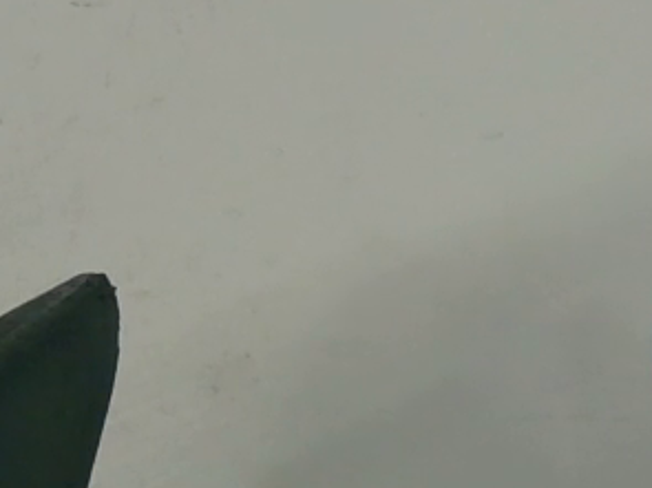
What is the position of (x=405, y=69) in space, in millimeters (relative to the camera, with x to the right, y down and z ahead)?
(24, -53, 287)

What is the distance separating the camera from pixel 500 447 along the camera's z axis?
22.8 cm

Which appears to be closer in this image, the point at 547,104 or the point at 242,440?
the point at 242,440

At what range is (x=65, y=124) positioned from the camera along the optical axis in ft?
0.943

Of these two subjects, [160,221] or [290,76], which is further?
[290,76]

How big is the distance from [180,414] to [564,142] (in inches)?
5.03

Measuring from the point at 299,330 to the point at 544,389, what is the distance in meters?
0.063

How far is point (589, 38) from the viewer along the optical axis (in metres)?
0.284

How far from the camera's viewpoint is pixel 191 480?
232 mm

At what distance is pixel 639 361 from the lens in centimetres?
23.5

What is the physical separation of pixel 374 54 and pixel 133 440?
0.132m

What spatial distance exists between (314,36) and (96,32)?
0.069m

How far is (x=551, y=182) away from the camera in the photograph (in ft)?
0.862

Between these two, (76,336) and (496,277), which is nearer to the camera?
(76,336)

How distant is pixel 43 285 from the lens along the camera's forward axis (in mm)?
261

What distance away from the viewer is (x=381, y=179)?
0.879 feet

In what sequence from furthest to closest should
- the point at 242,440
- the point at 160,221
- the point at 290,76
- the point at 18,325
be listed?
the point at 290,76 → the point at 160,221 → the point at 242,440 → the point at 18,325

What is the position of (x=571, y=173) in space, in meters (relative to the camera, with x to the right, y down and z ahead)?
(0.069, -0.020, 0.263)

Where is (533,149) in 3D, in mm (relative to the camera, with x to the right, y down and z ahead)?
(59, -27, 268)

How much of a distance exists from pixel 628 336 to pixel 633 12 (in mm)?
109

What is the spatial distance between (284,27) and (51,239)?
95 mm

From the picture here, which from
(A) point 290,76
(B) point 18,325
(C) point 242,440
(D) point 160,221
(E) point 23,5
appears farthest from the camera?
(E) point 23,5

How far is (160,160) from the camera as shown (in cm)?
27.8
